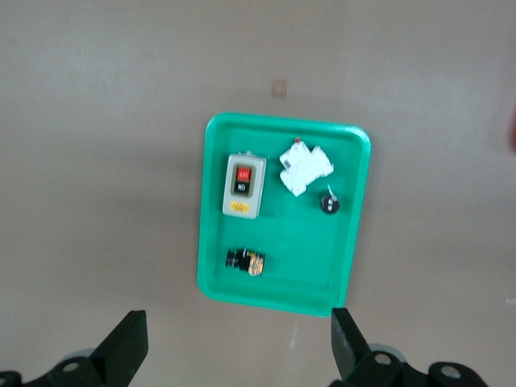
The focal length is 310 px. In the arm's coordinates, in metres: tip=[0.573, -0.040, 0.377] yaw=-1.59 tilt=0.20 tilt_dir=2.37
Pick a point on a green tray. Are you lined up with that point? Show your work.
Green tray: at (282, 285)
Spot straight below the gripper: (284, 185)
Offset right in the picture ≈ -0.006 m
Offset up in the picture ≈ -0.194 m
Picture right, in the arm's axes = (cos(yaw), sin(yaw)) = (cos(-1.59), sin(-1.59)) = (-0.019, -1.000)
Picture up, in the arm's axes = (-sin(yaw), cos(yaw)) = (1.000, -0.019)
Move = offset right * picture right + offset up * picture up = -0.006 * (-0.019, -1.000) + (-0.194) * (1.000, -0.019) = (-0.194, 0.010) m
Target = tip + move = (0.573, -0.040) + (-0.194, 0.010) = (0.379, -0.030) m
Distance to move = sqrt((-0.194)^2 + 0.010^2) = 0.194 m
Lined up (within 0.02 m)? 0.194 >= 0.02, so no
